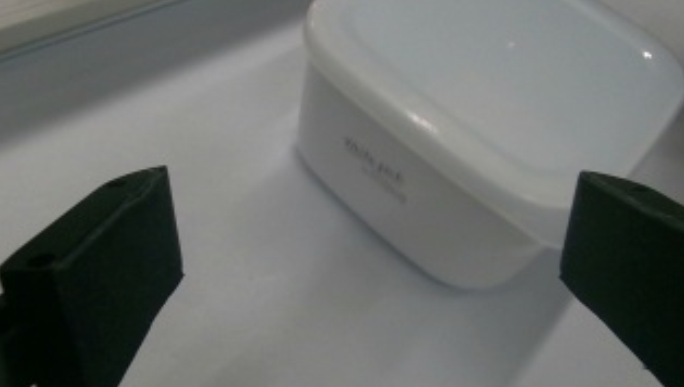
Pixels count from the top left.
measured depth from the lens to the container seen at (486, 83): 151 millimeters
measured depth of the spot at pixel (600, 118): 153 millimeters
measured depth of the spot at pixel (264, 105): 216 millimeters
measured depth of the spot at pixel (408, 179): 152 millimeters
